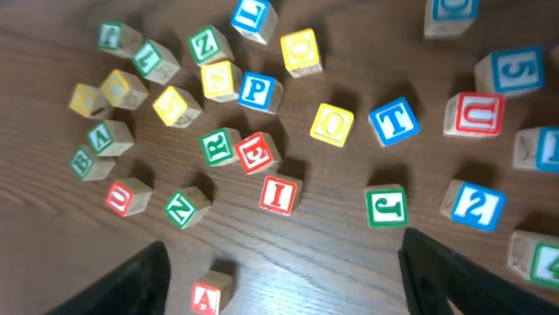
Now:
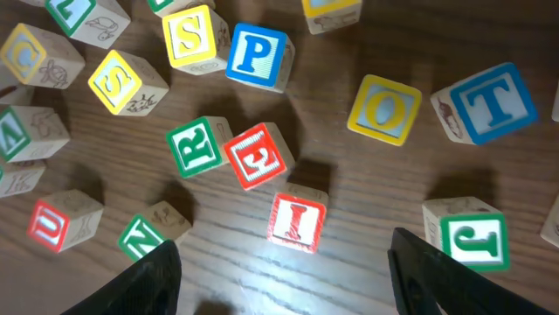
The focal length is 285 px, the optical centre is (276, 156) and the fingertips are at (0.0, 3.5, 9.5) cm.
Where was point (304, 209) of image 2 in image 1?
[283, 186]
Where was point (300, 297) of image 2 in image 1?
[283, 255]
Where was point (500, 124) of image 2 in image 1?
[398, 133]
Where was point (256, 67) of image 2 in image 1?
[256, 98]
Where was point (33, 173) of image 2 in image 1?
[108, 166]
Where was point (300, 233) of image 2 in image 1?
[280, 202]
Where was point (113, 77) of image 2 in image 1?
[169, 102]
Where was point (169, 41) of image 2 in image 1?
[205, 81]
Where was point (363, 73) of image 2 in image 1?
[321, 102]
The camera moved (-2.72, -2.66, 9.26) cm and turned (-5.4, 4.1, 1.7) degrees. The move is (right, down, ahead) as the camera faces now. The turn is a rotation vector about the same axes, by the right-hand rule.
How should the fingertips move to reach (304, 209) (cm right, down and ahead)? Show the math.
In image 1: (283, 186)
Lens distortion: small
With the camera's turn undone = (283, 186) rotated by (5.4, -4.1, -1.7) degrees = (263, 159)
Parallax in y = 159 − 209 = -50 px
Pixels from centre = 159 − 156 = 3 px
Depth = (focal length × move down − pixels from centre × move ahead) / parallax = (285 × (-2.66) − 3 × 9.26) / (-50) = (-758.1 − 27.78) / (-50) = -785.88 / (-50) = 15.7 cm
Right of the camera = (x − centre x) × depth / focal length = (304 − 276) × 15.7 / 285 = 1.5 cm
Down from the camera = (y − centre y) × depth / focal length = (209 − 156) × 15.7 / 285 = 2.9 cm
Offset = (right, down, depth) − fingertips = (1.5, 2.9, 15.7) − (0.0, 3.5, 9.5) = (1.5, -0.6, 6.2) cm
Between the fingers? no
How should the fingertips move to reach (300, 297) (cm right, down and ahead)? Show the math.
In image 1: (283, 255)
Lens distortion: small
With the camera's turn undone = (283, 255) rotated by (5.4, -4.1, -1.7) degrees = (265, 226)
Parallax in y = 226 − 297 = -71 px
Pixels from centre = 226 − 156 = 70 px
Depth = (focal length × move down − pixels from centre × move ahead) / parallax = (285 × (-2.66) − 70 × 9.26) / (-71) = (-758.1 − 648.2) / (-71) = -1406.3 / (-71) = 19.8 cm
Right of the camera = (x − centre x) × depth / focal length = (300 − 276) × 19.8 / 285 = 1.7 cm
Down from the camera = (y − centre y) × depth / focal length = (297 − 156) × 19.8 / 285 = 9.8 cm
Offset = (right, down, depth) − fingertips = (1.7, 9.8, 19.8) − (0.0, 3.5, 9.5) = (1.7, 6.3, 10.3) cm
Between the fingers? no
